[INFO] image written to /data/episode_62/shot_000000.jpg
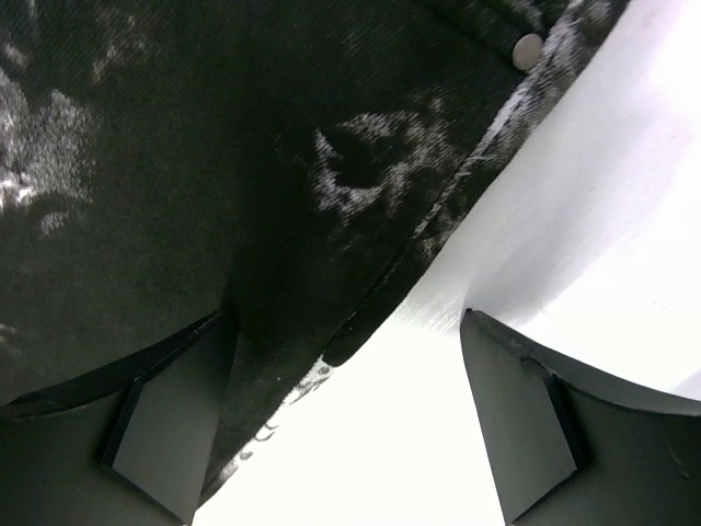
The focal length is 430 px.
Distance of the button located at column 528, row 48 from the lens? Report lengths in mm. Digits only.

98

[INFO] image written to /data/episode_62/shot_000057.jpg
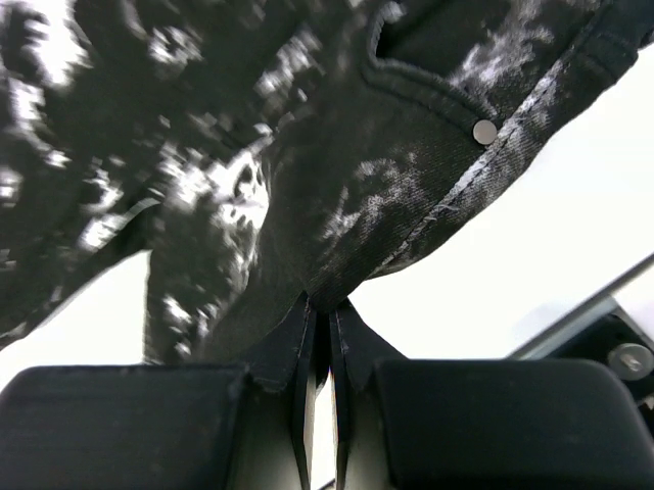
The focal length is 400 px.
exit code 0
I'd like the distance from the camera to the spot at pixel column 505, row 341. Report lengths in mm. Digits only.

312

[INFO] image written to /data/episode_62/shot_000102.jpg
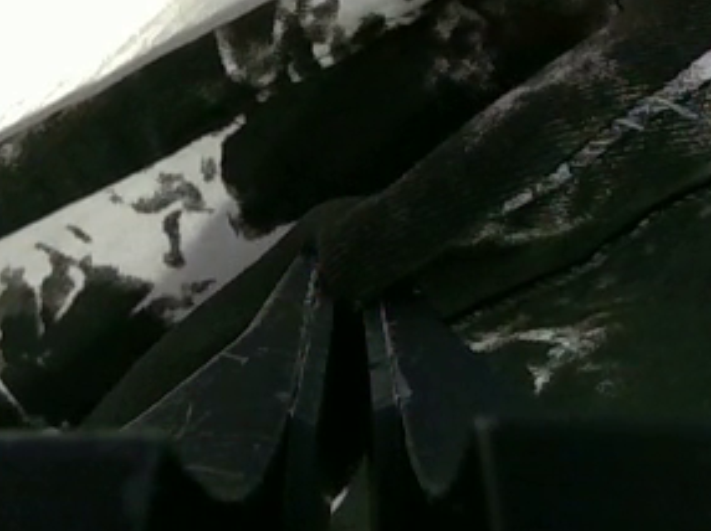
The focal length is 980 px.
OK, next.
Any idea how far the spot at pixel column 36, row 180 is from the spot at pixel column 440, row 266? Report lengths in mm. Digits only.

144

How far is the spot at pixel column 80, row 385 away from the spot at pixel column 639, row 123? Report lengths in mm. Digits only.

182

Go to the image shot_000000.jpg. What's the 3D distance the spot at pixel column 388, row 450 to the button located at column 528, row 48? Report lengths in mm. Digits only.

157

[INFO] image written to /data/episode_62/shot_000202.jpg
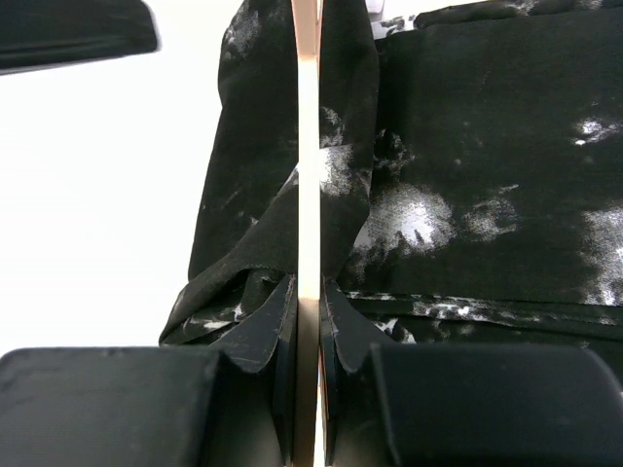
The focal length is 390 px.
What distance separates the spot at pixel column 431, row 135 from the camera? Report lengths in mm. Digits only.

221

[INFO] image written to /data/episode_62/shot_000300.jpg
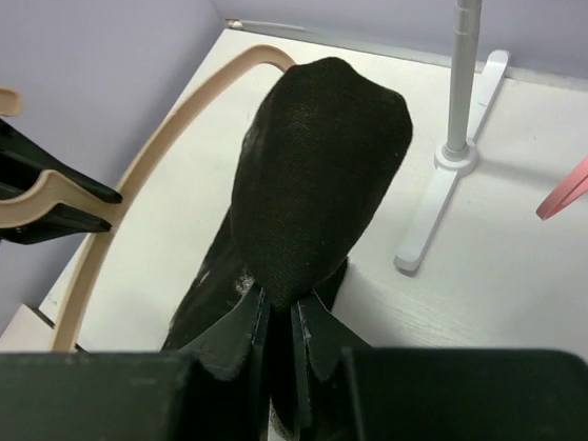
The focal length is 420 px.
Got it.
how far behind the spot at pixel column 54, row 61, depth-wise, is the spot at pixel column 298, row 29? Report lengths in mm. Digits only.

163

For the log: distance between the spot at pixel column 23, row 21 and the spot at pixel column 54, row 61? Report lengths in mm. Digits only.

71

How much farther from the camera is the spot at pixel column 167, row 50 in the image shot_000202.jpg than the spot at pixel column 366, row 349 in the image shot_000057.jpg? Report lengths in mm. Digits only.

249

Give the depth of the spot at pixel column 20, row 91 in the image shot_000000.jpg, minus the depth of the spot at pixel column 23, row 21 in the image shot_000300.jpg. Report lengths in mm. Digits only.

-512

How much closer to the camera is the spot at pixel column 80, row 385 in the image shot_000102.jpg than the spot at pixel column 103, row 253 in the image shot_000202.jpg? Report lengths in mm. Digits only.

48

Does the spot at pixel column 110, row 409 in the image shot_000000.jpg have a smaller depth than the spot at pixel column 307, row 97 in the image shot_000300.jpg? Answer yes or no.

Yes

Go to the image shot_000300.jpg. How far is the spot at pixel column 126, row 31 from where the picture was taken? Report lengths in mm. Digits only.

769

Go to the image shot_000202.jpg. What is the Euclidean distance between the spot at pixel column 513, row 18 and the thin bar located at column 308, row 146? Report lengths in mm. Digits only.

174

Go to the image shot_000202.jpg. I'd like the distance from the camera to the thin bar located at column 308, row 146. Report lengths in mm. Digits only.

128

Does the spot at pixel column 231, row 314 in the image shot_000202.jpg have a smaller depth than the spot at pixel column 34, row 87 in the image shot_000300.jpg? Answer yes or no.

Yes

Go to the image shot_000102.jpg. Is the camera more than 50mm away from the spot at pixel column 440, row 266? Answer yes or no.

Yes

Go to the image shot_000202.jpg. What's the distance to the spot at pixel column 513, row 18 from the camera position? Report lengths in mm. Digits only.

217

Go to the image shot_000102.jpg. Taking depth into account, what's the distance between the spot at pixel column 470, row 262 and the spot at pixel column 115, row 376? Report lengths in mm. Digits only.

157

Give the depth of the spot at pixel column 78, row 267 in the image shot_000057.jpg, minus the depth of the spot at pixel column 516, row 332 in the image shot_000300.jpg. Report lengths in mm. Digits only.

-142

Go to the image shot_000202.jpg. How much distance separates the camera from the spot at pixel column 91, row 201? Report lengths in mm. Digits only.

330

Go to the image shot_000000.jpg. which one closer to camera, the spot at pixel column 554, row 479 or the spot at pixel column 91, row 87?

spot at pixel column 554, row 479

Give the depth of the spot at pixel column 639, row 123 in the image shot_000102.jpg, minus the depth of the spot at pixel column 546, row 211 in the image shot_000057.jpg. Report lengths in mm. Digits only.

-152

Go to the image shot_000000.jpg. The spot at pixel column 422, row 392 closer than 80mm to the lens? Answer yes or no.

No

